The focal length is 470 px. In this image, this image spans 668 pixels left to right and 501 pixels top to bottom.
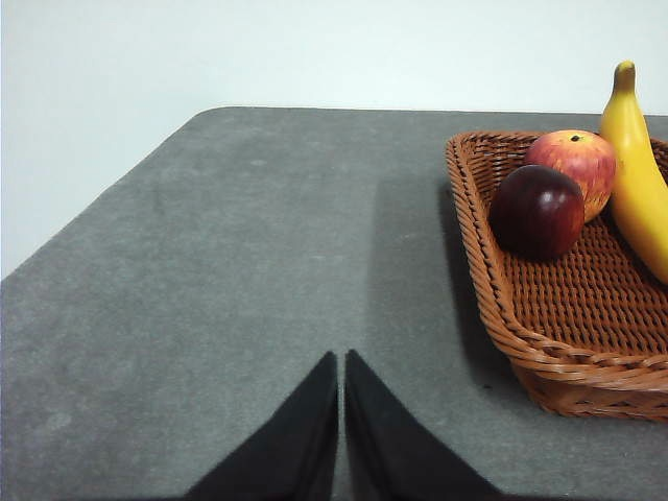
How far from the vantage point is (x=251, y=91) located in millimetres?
695

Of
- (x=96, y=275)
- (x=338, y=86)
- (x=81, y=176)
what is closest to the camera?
(x=96, y=275)

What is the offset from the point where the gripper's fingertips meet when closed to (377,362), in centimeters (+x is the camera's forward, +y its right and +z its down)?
(15.4, 2.0, 3.6)

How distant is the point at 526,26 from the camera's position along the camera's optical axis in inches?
25.12

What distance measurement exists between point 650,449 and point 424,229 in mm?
226

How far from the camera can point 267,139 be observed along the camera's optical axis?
0.604 m

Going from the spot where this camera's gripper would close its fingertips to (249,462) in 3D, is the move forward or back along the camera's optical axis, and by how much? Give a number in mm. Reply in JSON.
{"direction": "back", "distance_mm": 49}

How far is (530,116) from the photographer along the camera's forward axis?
2.220 ft

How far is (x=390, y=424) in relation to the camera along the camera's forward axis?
85 millimetres

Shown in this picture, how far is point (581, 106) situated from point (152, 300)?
2.128ft

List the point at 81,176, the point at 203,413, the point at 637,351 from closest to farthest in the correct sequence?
the point at 203,413 → the point at 637,351 → the point at 81,176

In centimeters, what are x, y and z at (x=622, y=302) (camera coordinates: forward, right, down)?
(30.8, 18.1, 3.3)

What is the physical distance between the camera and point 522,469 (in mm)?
222

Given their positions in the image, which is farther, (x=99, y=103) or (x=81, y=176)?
(x=81, y=176)

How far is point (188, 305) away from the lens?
0.322 metres

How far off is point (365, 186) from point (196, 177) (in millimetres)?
178

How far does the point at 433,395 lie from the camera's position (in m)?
0.257

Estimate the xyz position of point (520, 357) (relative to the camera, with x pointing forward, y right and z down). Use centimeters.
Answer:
(20.6, 7.7, 4.6)

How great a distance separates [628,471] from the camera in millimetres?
220

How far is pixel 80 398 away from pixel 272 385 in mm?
102

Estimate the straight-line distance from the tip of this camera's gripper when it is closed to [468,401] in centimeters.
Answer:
15.5

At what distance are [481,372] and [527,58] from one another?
1.780ft

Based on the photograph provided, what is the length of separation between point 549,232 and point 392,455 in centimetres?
28.2

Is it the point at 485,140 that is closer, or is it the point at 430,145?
the point at 485,140

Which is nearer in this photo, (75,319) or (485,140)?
(75,319)

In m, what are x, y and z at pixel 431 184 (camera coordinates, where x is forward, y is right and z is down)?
(0.485, 0.092, -0.069)

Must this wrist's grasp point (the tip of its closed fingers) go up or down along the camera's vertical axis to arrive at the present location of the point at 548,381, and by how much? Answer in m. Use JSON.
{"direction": "down", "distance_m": 0.031}
